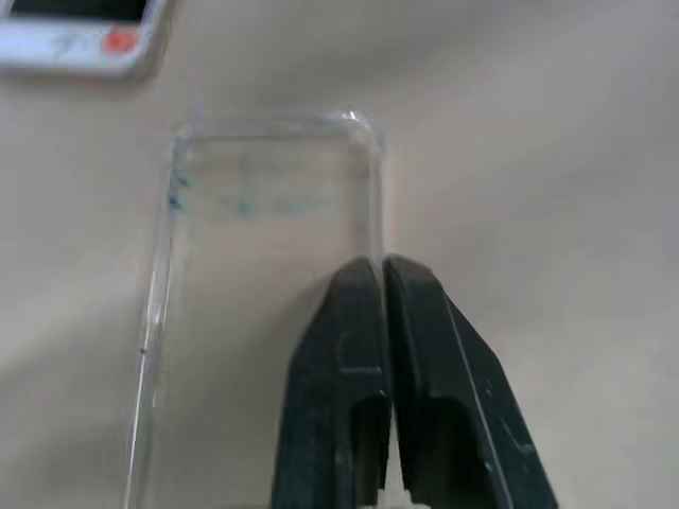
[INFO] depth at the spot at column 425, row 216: 4.2 inches.
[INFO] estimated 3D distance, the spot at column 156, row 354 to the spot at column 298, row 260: 1.6 inches.
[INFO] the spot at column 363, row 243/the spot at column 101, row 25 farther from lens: The spot at column 101, row 25.
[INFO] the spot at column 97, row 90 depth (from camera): 5.1 inches.
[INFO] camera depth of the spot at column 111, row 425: 3.8 inches.
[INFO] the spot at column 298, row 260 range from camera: 4.2 inches.
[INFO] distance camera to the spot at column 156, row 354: 4.0 inches.
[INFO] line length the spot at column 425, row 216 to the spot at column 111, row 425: 3.6 inches.
